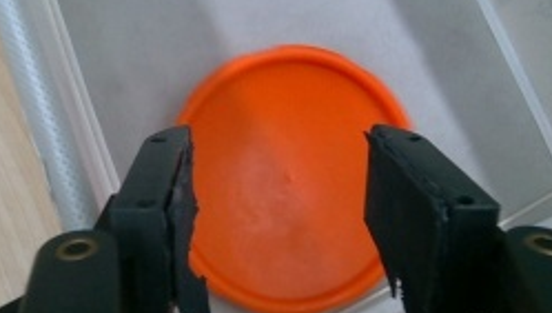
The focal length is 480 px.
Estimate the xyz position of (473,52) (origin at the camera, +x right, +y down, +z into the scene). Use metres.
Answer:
(0.131, -0.070, 0.327)

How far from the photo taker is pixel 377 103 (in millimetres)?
292

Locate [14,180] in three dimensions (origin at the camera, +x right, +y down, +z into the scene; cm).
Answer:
(-14.6, 1.4, 25.9)

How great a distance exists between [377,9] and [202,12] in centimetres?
11.5

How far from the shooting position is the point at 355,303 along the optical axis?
0.946ft

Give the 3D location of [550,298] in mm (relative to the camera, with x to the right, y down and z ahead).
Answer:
(33, 17, 61)

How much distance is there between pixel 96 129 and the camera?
270 millimetres

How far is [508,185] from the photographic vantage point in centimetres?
32.0

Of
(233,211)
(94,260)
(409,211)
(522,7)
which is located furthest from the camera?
(522,7)

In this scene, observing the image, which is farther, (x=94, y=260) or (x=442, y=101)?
(x=442, y=101)

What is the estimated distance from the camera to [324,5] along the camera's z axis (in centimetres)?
31.0

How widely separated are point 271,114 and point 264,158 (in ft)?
0.087

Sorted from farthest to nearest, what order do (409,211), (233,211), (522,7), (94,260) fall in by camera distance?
(522,7)
(233,211)
(409,211)
(94,260)

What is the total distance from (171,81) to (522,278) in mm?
246

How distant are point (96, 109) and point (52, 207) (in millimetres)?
60

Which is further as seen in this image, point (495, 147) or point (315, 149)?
point (495, 147)

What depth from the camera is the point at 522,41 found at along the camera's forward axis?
32.3cm

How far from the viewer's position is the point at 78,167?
7.8 cm

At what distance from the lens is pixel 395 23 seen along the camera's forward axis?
0.318 m

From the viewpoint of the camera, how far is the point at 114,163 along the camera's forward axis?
273 millimetres

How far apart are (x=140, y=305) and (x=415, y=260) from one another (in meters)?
0.046

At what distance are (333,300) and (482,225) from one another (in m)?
0.214

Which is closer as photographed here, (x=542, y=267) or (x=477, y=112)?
(x=542, y=267)
